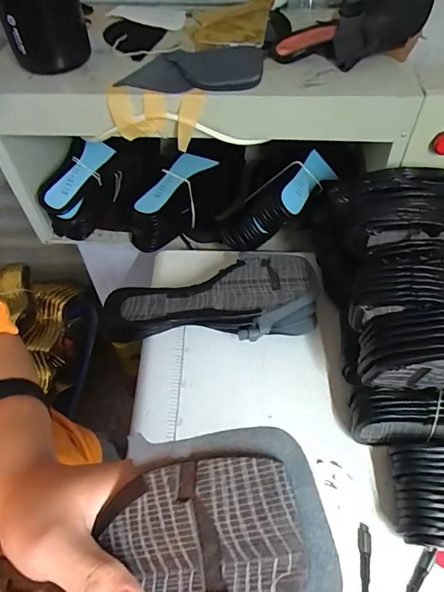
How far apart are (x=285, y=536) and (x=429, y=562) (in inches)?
12.94

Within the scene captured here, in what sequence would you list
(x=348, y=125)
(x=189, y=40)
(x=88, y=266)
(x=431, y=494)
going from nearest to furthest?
(x=431, y=494), (x=348, y=125), (x=189, y=40), (x=88, y=266)

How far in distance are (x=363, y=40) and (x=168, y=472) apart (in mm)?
549

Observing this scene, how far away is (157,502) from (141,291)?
368 millimetres

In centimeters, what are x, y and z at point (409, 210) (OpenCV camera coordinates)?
(21.7, -9.9, 47.5)

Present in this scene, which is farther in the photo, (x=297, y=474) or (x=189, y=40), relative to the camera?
(x=189, y=40)

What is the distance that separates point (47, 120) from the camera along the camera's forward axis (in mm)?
565

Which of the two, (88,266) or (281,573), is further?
(88,266)

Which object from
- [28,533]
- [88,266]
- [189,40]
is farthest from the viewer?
[88,266]

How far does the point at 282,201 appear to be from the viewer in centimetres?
57.3

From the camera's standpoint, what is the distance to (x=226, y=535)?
20.0 centimetres

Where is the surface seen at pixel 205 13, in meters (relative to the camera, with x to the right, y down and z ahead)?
(-0.025, -0.450, 0.657)

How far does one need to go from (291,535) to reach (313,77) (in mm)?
534

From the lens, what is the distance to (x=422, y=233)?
1.508 ft

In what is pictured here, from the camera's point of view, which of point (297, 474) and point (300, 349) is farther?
point (300, 349)

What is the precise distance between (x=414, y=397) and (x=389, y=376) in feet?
0.18

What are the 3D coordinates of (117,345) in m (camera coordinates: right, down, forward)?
(-0.275, 0.132, 1.091)

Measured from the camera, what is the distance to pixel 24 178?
26.37 inches

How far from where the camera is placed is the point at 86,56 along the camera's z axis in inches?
22.61

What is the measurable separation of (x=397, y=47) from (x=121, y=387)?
1.06 meters

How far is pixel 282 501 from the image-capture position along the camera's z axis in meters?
0.19

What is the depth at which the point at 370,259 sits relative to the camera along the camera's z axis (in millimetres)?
480

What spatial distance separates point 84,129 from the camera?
565 mm
